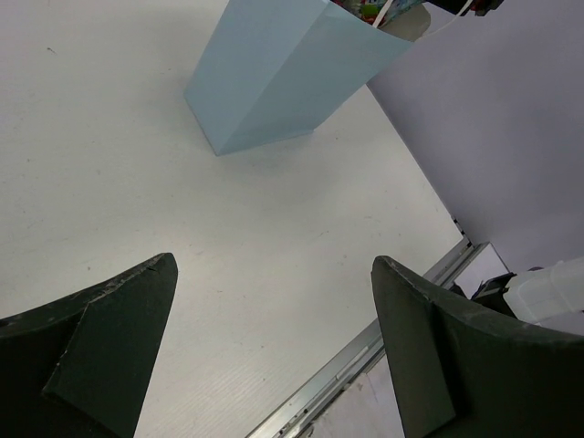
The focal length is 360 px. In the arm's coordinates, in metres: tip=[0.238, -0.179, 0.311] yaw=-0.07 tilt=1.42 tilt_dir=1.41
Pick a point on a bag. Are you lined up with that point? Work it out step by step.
Bag: pixel (283, 61)
Going straight down, the gripper lands at: (136, 357)
Error right in the picture: about 0.057 m
Error up in the picture: about 0.275 m
Picture right, in the arm's axes = (cos(yaw), sin(yaw)) = (cos(-0.07), sin(-0.07)) = (0.998, -0.070)
Picture up, in the arm's axes = (-sin(yaw), cos(yaw)) = (0.070, 0.998)
Move = error right * picture right + error up * picture up = 0.057 * (0.998, -0.070) + 0.275 * (0.070, 0.998) = (0.076, 0.270) m
Target = tip + move = (0.238, -0.179) + (0.076, 0.270) = (0.314, 0.091) m
Distance to move = sqrt(0.076^2 + 0.270^2) = 0.280 m
Lined up (within 0.02 m)? 0.280 >= 0.02, so no
